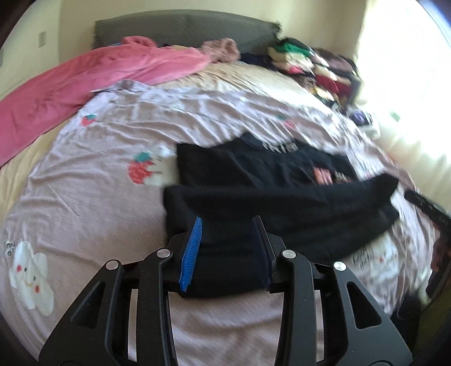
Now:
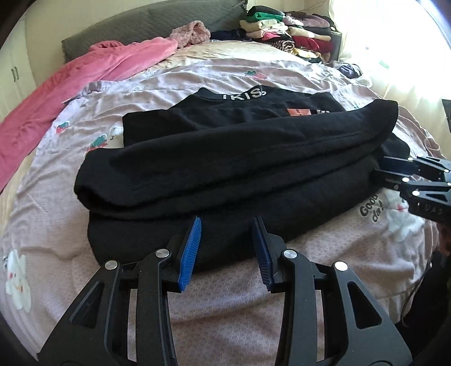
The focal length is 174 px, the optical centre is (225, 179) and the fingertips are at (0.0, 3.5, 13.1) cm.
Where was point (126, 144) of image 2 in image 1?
[184, 177]
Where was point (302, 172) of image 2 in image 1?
[324, 230]
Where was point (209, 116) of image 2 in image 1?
[256, 167]
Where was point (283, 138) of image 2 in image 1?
[315, 203]
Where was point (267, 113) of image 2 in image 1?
[299, 171]
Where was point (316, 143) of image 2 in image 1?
[334, 208]
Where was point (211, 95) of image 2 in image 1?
[254, 140]
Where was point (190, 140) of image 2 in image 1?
[252, 196]
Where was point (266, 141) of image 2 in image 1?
[305, 205]
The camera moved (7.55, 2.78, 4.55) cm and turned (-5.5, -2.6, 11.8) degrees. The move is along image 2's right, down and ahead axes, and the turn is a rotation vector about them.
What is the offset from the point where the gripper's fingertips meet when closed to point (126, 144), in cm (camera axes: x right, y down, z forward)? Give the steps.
Same point in image 1: (184, 177)
Lens distortion: too large to triangulate
Depth by eye: about 19.8 cm
Right of the camera: about -13.0 cm
Down from the camera: about -4.6 cm
From the fingertips = (right, down, depth) - fingertips = (-13.0, -4.6, 19.8) - (0.0, 3.5, 13.1) = (-13.0, -8.1, 6.7) cm
Between the fingers? no
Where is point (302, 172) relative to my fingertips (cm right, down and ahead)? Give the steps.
Same point in image 1: (324, 230)
Lens distortion: too large to triangulate
Depth by eye: about 14.7 cm
Right of the camera: about 7.0 cm
Down from the camera: about -0.6 cm
From the fingertips = (right, down, depth) - fingertips = (7.0, -0.6, 14.7) - (0.0, 3.5, 13.1) = (7.0, -4.1, 1.6) cm
Between the fingers? no
